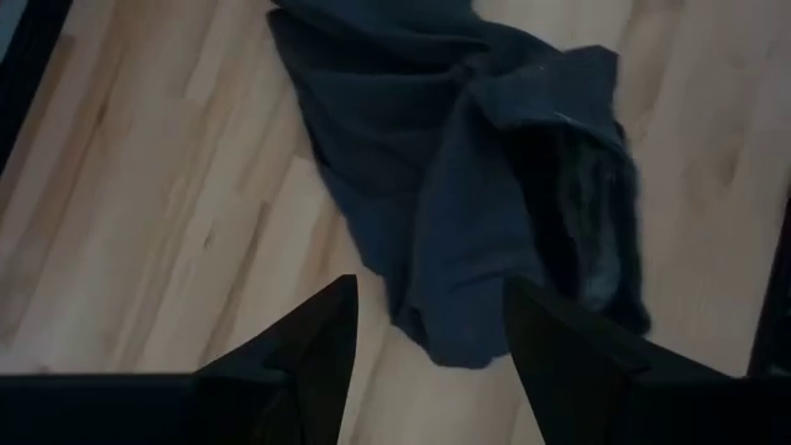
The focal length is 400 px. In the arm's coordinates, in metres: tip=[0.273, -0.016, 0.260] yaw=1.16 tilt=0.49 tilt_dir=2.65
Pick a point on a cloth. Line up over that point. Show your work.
Cloth: at (404, 130)
Where the gripper would land: (400, 287)
Gap right in the picture ≈ 0.003 m
Gap up in the picture ≈ 0.124 m
Picture right, in the arm's axes = (cos(yaw), sin(yaw)) = (cos(1.16), sin(1.16)) = (0.399, 0.917)
Picture up, in the arm's axes = (-sin(yaw), cos(yaw)) = (-0.917, 0.399)
Move = gap right × picture right + gap up × picture up = 0.003 × (0.399, 0.917) + 0.124 × (-0.917, 0.399) = (-0.113, 0.052) m
Target = tip + move = (0.273, -0.016) + (-0.113, 0.052) = (0.160, 0.036) m
Distance to move = √((-0.113)² + 0.052²) = 0.124 m
Already lined up (within 0.02 m)? 0.124 ≥ 0.02, so no
